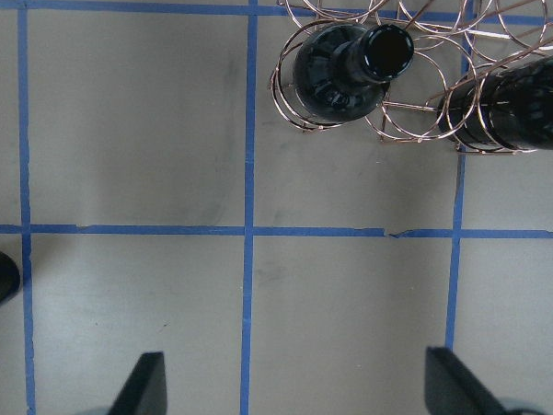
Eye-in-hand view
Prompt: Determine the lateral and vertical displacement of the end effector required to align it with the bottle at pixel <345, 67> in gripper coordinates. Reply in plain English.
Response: Move the gripper 3.9 cm to the right and 13.0 cm up.

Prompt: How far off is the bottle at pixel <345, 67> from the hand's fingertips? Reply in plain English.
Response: It's 17.4 cm.

